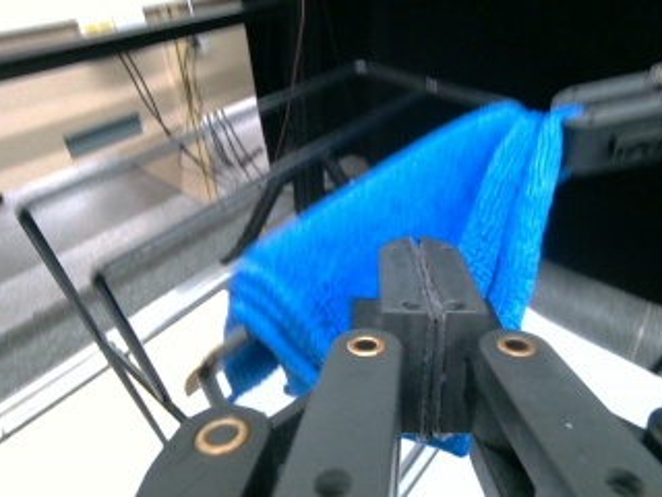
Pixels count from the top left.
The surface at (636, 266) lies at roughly 115.3cm from the camera.
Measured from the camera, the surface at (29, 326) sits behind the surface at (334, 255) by 115.8cm.
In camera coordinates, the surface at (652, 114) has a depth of 15.2cm.
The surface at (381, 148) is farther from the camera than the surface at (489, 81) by 36.3cm.
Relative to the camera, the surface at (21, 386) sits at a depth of 114.2cm.
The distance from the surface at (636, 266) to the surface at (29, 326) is 166.0cm.
